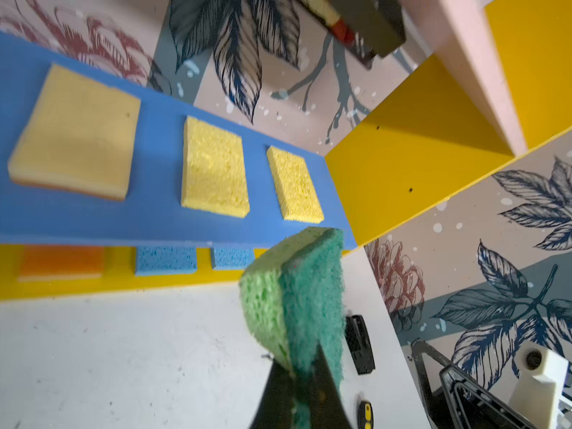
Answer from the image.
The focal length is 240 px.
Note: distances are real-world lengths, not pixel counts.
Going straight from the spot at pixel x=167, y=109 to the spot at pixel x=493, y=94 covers 342 mm.
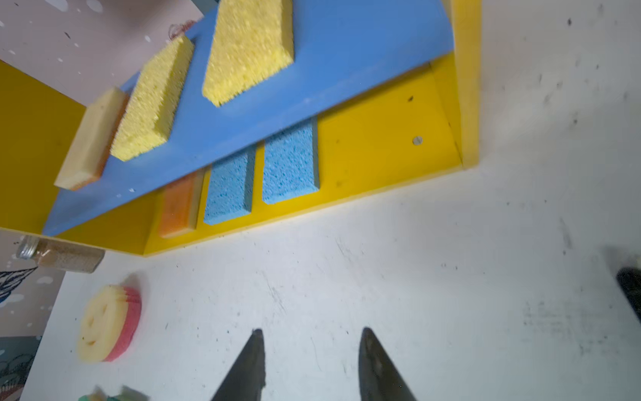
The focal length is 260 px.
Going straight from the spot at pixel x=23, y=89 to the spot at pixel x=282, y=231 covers 406 mm.
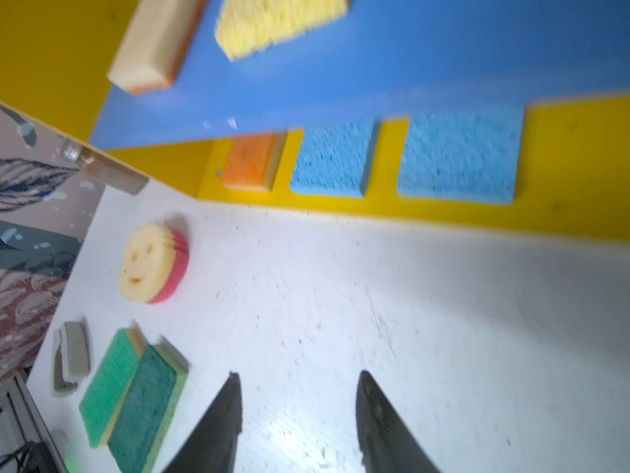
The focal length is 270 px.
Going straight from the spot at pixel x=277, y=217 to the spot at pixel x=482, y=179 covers 192 mm.
